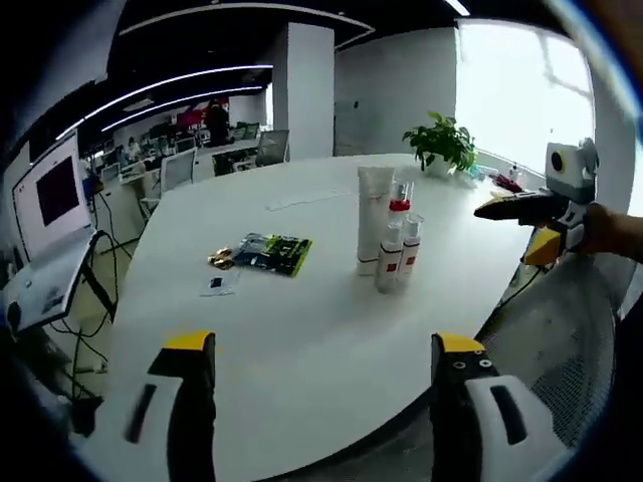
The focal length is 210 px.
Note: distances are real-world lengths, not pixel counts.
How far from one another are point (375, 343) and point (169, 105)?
564.2cm

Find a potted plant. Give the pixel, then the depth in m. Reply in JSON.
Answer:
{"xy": [440, 146], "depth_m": 0.851}

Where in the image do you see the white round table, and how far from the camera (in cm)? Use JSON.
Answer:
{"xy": [301, 332], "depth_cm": 27.0}

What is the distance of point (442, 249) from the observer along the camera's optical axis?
1.407ft

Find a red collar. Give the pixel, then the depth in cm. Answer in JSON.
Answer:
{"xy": [401, 205], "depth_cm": 31.6}

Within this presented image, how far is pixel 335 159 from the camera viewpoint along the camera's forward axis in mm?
1205

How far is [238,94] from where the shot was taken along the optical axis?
4171 mm

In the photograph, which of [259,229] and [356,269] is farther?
[259,229]

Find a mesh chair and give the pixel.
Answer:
(563,346)

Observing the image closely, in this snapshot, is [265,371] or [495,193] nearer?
[265,371]

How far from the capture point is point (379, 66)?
2.366 m

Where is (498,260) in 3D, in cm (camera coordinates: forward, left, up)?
(38.5, -42.0, -4.7)

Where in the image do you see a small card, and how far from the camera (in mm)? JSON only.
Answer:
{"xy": [215, 286], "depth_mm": 339}

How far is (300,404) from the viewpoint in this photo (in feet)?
0.605

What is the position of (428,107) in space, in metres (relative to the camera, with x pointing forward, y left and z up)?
(2.081, -1.315, 1.700)

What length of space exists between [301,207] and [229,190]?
37.4cm

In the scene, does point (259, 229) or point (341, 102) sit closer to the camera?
point (259, 229)

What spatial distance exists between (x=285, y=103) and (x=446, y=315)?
3001mm

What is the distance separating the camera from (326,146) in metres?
2.985

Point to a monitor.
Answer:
[50, 195]

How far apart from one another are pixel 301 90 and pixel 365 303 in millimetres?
2989

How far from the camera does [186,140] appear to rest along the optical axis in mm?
3050

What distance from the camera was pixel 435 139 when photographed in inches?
33.81
